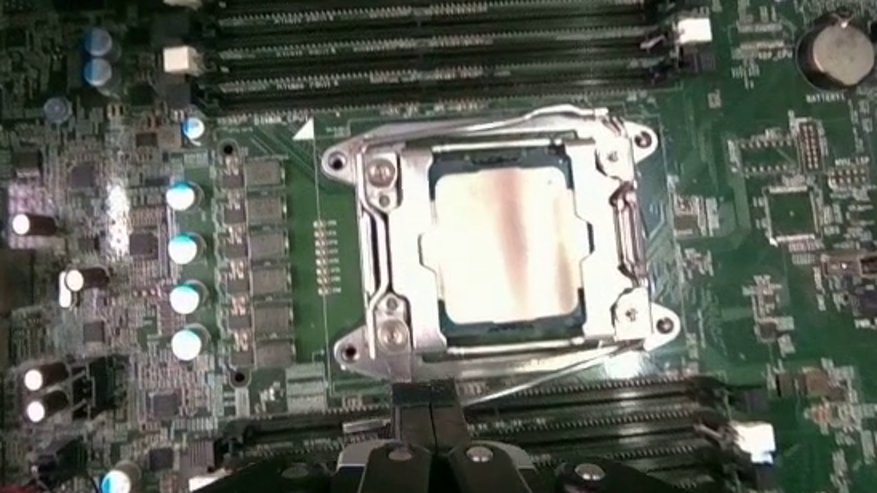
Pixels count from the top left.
Query: Would the socket at (455, 128) have to shift right in the image to move horizontally toward the coin battery at (837, 52)?
Result: yes
Query: In a horizontally flipped copy of this photo, is the coin battery at (837, 52) to the right or left of the socket at (455, 128)?
Result: left
Query: If a scanner read this picture from top to bottom, which of the socket at (455, 128) or the coin battery at (837, 52) would get scanned last?
Result: the socket
